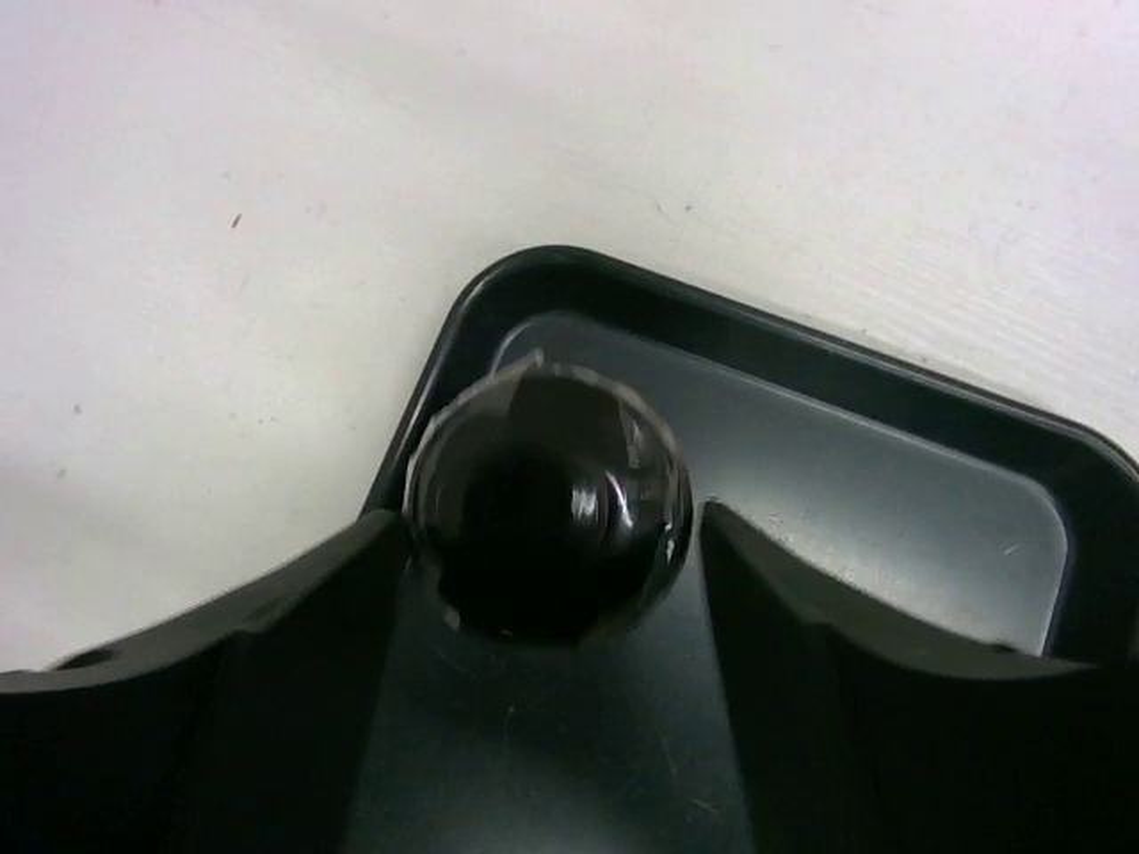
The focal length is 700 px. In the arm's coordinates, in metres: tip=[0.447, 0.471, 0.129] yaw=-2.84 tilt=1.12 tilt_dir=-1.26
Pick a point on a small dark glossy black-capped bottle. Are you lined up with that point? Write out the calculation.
Small dark glossy black-capped bottle: at (547, 506)
Spot straight below the gripper: (549, 523)
Error right in the image ≈ 0.001 m
Error up in the image ≈ 0.001 m
Image right, in the arm's axes = (cos(yaw), sin(yaw)) = (cos(-2.84), sin(-2.84)) = (-0.955, -0.297)
Image up, in the arm's axes = (-sin(yaw), cos(yaw)) = (0.297, -0.955)
Move = error right × image right + error up × image up = 0.001 × (-0.955, -0.297) + 0.001 × (0.297, -0.955) = (-0.001, -0.001) m
New position = tip + move = (0.447, 0.471) + (-0.001, -0.001) = (0.446, 0.470) m
Distance to move = √((-0.001)² + (-0.001)²) = 0.001 m
Lined up (within 0.02 m)? 0.001 < 0.02, so yes
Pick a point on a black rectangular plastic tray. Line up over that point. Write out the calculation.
Black rectangular plastic tray: at (970, 507)
Spot straight below the gripper: (549, 523)
Error right in the image ≈ 0.140 m
Error up in the image ≈ 0.014 m
Image right, in the arm's axes = (cos(yaw), sin(yaw)) = (cos(-2.84), sin(-2.84)) = (-0.955, -0.297)
Image up, in the arm's axes = (-sin(yaw), cos(yaw)) = (0.297, -0.955)
Move = error right × image right + error up × image up = 0.140 × (-0.955, -0.297) + 0.014 × (0.297, -0.955) = (-0.130, -0.055) m
New position = tip + move = (0.447, 0.471) + (-0.130, -0.055) = (0.317, 0.416) m
Distance to move = √((-0.130)² + (-0.055)²) = 0.141 m
Already lined up (within 0.02 m)? 0.141 ≥ 0.02, so no
